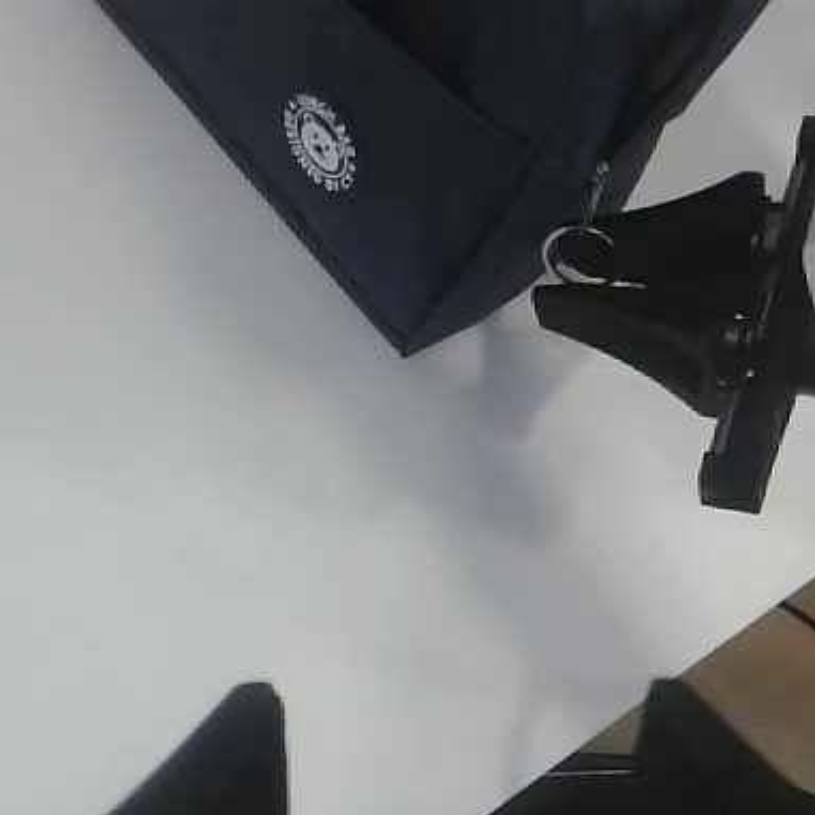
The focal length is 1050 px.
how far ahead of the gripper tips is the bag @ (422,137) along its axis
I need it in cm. 25.1 cm
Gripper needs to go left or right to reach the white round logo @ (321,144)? left
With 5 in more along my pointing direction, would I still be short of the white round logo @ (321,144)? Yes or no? yes
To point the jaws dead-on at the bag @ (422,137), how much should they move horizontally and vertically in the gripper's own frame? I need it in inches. left 0.4 in; up 2.1 in
